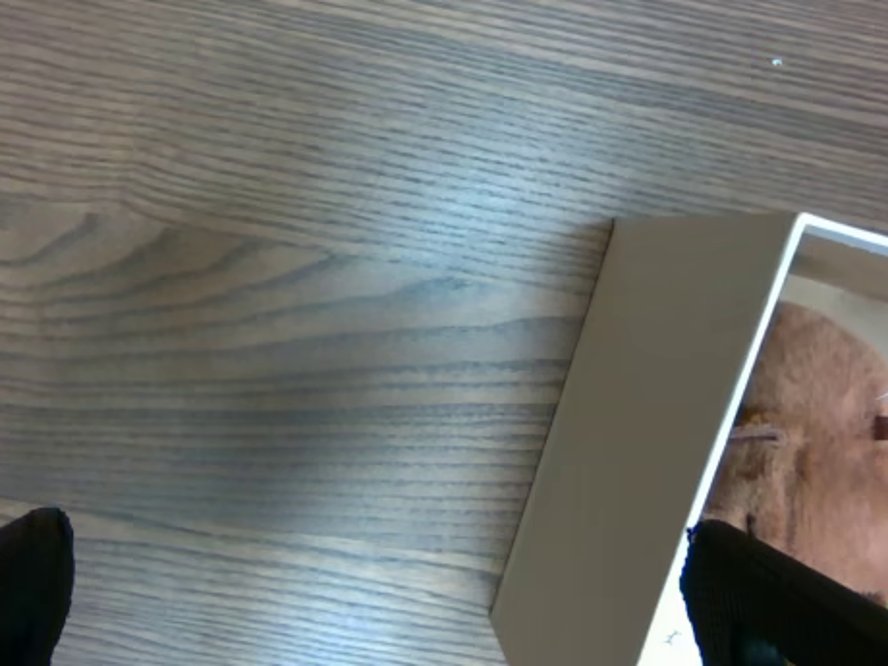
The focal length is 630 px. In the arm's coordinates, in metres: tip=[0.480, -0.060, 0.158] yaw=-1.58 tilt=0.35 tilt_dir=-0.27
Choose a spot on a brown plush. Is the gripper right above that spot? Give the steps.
Brown plush: pixel (819, 470)
Spot straight below the gripper: (342, 353)
Error right in the image ≈ 0.126 m
Error up in the image ≈ -0.014 m
Image right, in the arm's axes = (cos(yaw), sin(yaw)) = (cos(-1.58), sin(-1.58)) = (-0.009, -1.000)
Image up, in the arm's axes = (-sin(yaw), cos(yaw)) = (1.000, -0.009)
Move = error right · image right + error up · image up = 0.126 · (-0.009, -1.000) + (-0.014) · (1.000, -0.009) = (-0.015, -0.126) m
New position = tip + move = (0.480, -0.060) + (-0.015, -0.126) = (0.465, -0.186) m
Length of the move = √((-0.015)² + (-0.126)²) = 0.127 m
Lined up (within 0.02 m)? 0.127 ≥ 0.02, so no
